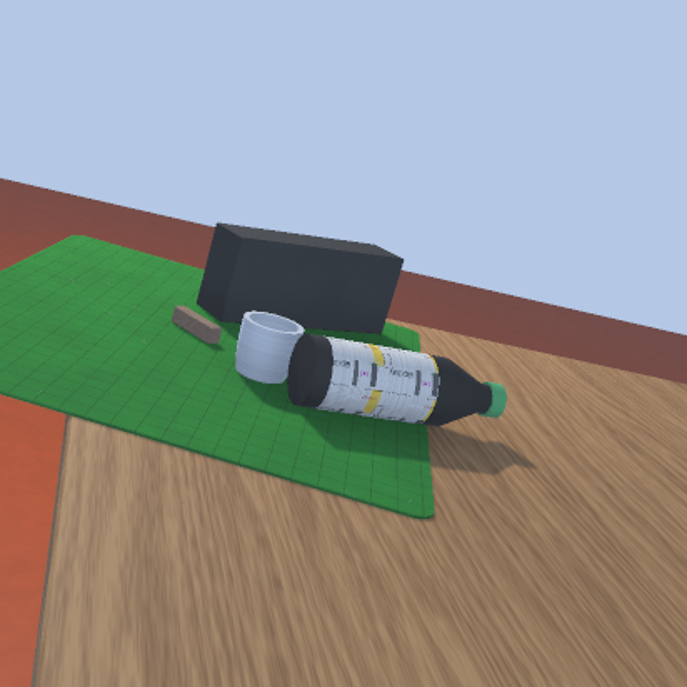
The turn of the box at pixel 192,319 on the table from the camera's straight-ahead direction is 51 deg.
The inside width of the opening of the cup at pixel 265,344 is 0.044 m.
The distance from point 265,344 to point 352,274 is 0.249 m.
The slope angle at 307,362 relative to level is 90 deg.
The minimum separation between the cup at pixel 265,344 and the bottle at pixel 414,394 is 0.006 m.
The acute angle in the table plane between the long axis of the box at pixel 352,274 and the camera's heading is 49 deg.
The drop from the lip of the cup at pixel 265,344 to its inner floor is 0.044 m.
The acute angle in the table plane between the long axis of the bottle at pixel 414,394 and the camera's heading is 66 deg.
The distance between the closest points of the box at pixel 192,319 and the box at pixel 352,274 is 0.048 m.
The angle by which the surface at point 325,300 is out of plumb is 0 deg.
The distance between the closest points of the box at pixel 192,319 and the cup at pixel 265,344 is 0.042 m.
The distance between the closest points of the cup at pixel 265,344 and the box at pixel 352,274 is 0.108 m.
